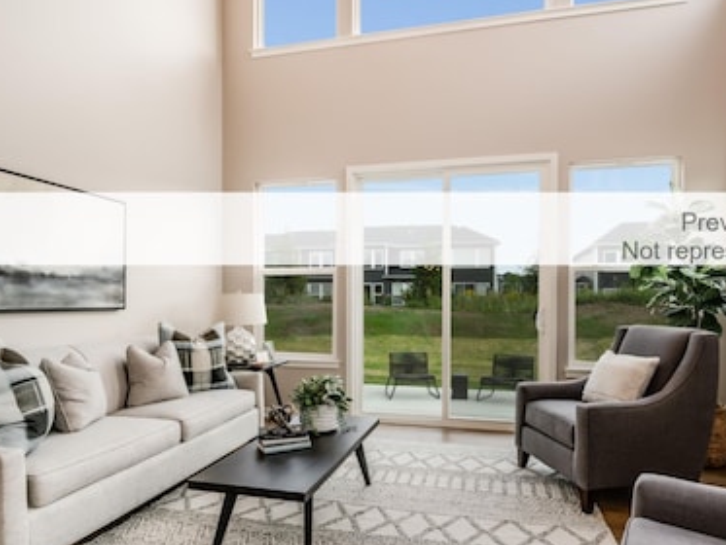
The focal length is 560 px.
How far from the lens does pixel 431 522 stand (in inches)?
112

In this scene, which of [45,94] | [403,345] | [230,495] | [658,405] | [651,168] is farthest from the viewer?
[403,345]

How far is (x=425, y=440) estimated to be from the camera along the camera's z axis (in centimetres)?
429

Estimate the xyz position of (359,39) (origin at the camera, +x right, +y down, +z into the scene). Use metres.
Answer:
(-0.02, -2.10, 4.89)

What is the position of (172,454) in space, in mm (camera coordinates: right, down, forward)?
(-1019, 978, 3232)

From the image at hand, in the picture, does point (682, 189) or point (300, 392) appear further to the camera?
point (682, 189)

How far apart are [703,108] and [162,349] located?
14.1ft

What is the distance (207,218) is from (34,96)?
1.93 m

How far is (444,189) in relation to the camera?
4.71 meters

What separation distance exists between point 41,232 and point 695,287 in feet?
13.5

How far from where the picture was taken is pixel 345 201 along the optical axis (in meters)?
4.99

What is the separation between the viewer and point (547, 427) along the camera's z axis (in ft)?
10.7

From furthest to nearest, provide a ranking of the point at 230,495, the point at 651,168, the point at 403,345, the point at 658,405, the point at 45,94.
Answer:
the point at 403,345, the point at 651,168, the point at 45,94, the point at 658,405, the point at 230,495

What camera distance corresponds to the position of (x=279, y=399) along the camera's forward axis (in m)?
4.93

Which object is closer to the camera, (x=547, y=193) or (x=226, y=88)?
(x=547, y=193)

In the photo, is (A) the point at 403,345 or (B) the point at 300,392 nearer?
(B) the point at 300,392

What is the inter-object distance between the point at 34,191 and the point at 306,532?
2.52m

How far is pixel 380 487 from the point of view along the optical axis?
332 cm

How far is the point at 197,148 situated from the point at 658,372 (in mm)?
4057

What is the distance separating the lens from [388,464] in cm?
372

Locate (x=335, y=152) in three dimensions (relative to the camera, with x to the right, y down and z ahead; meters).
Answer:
(-0.23, -1.09, 5.00)

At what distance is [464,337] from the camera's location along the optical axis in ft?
15.5

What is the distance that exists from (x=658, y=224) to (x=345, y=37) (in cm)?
312
